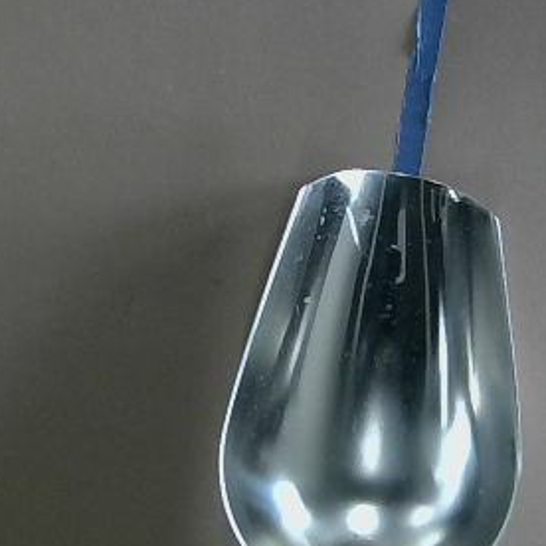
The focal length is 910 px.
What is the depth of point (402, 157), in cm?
33.2
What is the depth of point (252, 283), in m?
0.333
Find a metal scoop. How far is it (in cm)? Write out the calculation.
Position in the image: (368, 434)
Edges: (224, 427), (512, 499)
Size in the image = √((512 - 224)² + (499 - 427)²) = 297 px
True size ≈ 9.9 cm
Depth = focal length · true size / size in the image = 910 · 9.9 / 297 = 30.3 cm
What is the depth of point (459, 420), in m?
0.310
